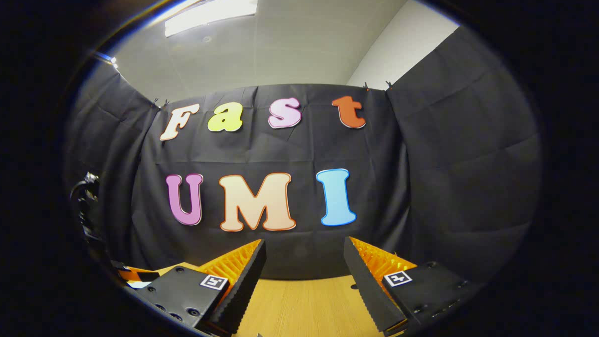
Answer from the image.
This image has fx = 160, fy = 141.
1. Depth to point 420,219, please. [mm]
680 mm, roughly.
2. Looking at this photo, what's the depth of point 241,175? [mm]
Roughly 803 mm.
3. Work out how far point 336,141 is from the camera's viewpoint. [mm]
Looks like 887 mm.
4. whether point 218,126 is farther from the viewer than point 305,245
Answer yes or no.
yes
